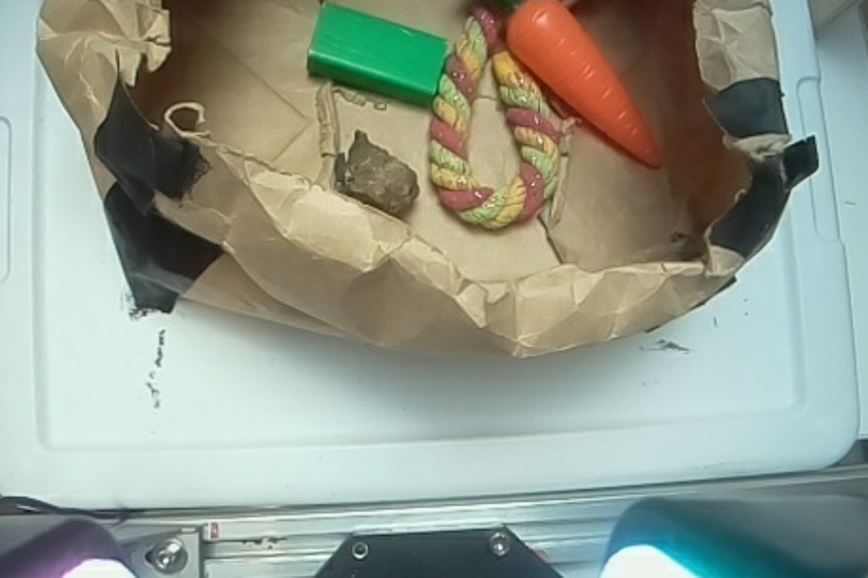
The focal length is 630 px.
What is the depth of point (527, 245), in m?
0.29
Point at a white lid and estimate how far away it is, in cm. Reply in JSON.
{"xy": [398, 393], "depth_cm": 28.4}
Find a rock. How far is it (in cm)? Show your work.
Pixel: (379, 171)
Edges: (340, 153), (411, 207)
Size in the image = √((411 − 340)² + (207 − 153)²) = 89 px
Real size ≈ 4.1 cm
Distance = focal length × real size ÷ size in the image = 630 × 4.1 ÷ 89 = 29.0 cm
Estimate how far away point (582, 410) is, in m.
0.28
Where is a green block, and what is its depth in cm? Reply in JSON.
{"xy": [379, 50], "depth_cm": 28.3}
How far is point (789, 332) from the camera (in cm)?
28.1
